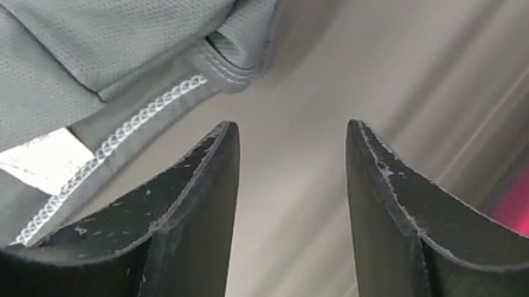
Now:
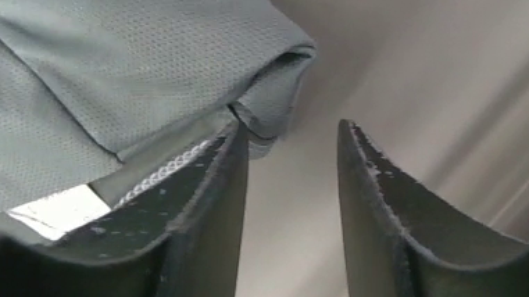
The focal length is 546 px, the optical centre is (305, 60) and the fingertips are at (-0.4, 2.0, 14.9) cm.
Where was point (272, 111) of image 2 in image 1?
[251, 39]
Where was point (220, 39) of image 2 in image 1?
out of view
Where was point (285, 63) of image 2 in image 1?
out of view
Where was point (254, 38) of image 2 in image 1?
out of view
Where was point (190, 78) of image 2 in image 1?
[171, 7]
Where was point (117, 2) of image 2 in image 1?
out of view
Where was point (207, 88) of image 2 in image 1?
[188, 16]
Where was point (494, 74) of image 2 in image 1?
[457, 10]
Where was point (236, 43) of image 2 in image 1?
out of view
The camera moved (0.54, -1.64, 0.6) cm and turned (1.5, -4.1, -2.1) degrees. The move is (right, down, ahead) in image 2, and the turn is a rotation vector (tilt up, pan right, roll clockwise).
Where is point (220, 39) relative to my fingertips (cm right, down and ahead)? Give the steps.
Same point in image 1: out of view, so can't triangulate
Depth by eye ≈ 15.7 cm
Right of the camera = (x − centre x) × depth ÷ focal length = (220 − 305) × 15.7 ÷ 546 = -2.4 cm
Down from the camera = (y − centre y) × depth ÷ focal length = (39 − 60) × 15.7 ÷ 546 = -0.6 cm
Offset = (right, down, depth) − fingertips = (-2.4, -0.6, 15.7) − (-0.4, 2.0, 14.9) = (-2.0, -2.6, 0.8) cm
Would closing now pinch that exact spot? no
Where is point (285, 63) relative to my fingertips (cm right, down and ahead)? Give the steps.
Same point in image 1: out of view, so can't triangulate
Depth by eye ≈ 16.1 cm
Right of the camera = (x − centre x) × depth ÷ focal length = (285 − 305) × 16.1 ÷ 546 = -0.6 cm
Down from the camera = (y − centre y) × depth ÷ focal length = (63 − 60) × 16.1 ÷ 546 = 0.1 cm
Offset = (right, down, depth) − fingertips = (-0.6, 0.1, 16.1) − (-0.4, 2.0, 14.9) = (-0.2, -1.9, 1.2) cm
Would closing now pinch that exact spot? no
